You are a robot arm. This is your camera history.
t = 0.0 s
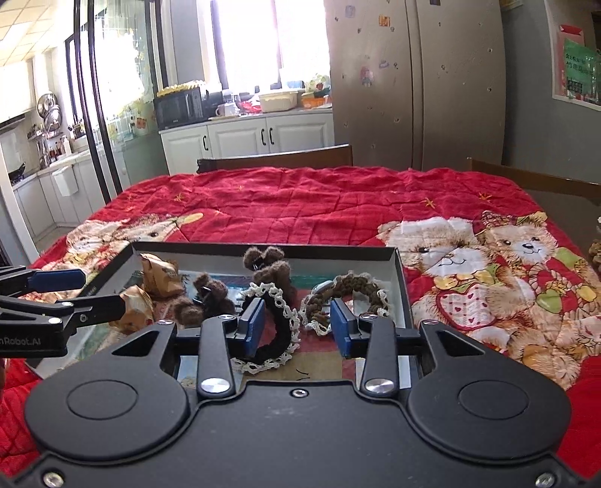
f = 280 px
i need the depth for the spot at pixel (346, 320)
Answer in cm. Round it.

10 centimetres.

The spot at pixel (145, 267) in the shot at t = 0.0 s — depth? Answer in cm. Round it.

25 centimetres.

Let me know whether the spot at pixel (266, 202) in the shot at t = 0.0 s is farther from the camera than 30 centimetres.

Yes.

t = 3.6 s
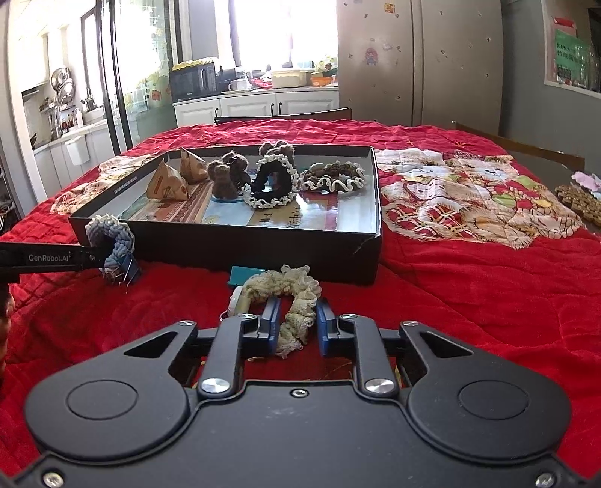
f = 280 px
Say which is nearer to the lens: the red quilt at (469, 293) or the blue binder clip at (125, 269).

The red quilt.

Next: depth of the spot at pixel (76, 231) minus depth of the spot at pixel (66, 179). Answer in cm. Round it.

-230 centimetres.

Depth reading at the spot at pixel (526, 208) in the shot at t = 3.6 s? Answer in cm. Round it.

27 centimetres.

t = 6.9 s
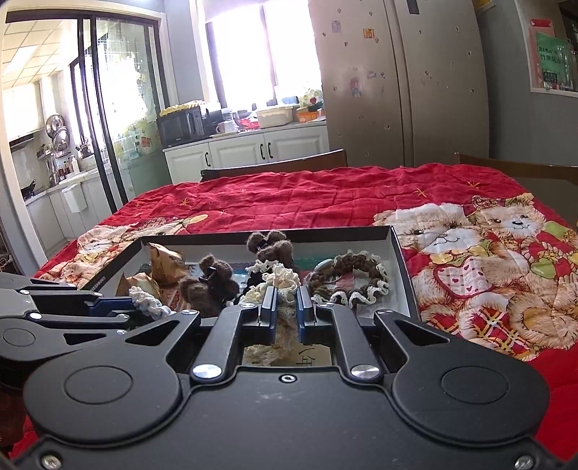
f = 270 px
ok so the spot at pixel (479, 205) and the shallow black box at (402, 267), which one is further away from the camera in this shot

The spot at pixel (479, 205).

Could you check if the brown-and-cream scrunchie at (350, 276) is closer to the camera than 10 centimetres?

No.

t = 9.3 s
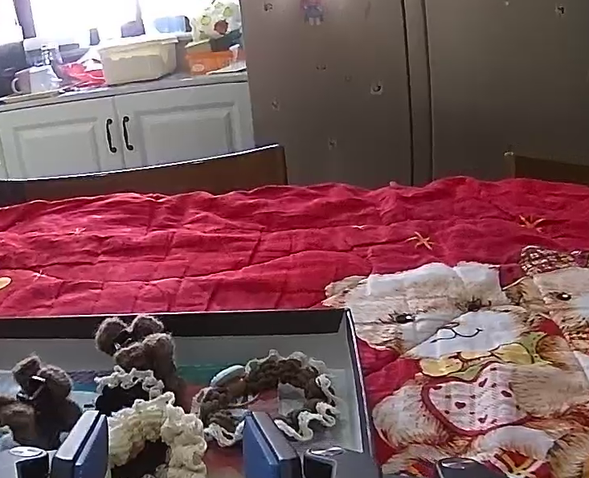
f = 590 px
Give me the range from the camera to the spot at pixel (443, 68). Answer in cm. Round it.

140 centimetres.

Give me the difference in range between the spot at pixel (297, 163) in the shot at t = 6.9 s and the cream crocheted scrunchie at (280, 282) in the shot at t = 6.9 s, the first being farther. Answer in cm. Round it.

65 centimetres.

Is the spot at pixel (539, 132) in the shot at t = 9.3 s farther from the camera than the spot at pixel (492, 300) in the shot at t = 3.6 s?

Yes.

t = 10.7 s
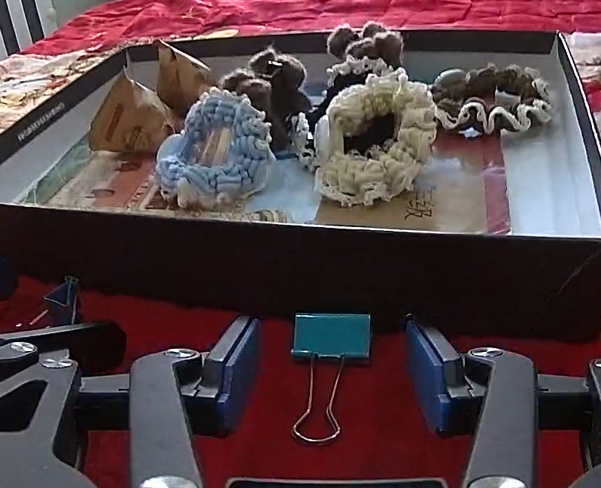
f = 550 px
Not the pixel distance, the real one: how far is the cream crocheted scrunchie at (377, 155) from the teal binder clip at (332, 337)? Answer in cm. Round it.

11 centimetres.

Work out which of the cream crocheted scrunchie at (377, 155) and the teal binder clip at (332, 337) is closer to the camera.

The teal binder clip.

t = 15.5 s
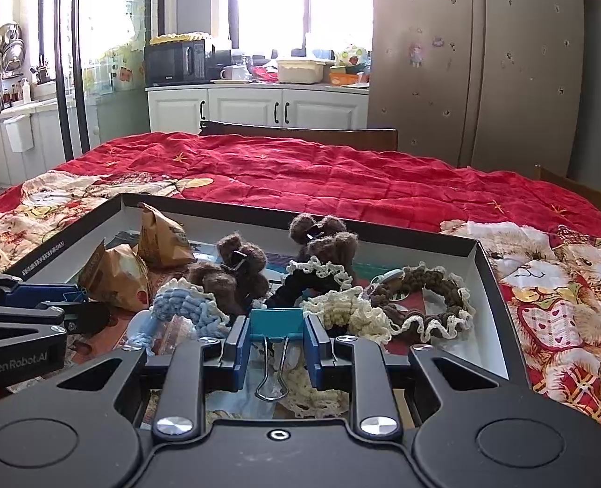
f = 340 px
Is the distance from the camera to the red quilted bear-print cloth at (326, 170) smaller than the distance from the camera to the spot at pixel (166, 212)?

No.

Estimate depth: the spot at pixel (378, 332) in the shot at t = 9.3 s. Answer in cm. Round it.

39 centimetres.

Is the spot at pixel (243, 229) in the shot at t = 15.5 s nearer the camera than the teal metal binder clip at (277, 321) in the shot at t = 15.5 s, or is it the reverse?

The teal metal binder clip at (277, 321) in the shot at t = 15.5 s.

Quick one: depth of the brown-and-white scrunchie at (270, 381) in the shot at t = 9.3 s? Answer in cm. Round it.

32 centimetres.

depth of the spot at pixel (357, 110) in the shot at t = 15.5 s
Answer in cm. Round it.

163 centimetres.

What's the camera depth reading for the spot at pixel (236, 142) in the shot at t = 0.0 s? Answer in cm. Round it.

181 centimetres.

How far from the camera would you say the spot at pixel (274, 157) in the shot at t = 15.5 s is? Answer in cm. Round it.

52 centimetres.

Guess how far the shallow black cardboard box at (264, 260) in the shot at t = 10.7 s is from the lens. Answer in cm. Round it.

19 centimetres.

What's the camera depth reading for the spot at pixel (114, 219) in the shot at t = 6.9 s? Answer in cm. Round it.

55 centimetres.

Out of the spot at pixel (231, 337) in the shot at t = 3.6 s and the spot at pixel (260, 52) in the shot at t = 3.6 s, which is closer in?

The spot at pixel (231, 337) in the shot at t = 3.6 s.

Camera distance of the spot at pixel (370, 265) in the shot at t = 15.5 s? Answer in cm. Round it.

26 centimetres.

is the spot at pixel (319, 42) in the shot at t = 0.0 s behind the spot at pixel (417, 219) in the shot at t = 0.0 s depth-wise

Yes.

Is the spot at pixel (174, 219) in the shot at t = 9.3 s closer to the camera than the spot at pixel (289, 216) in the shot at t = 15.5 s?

No.

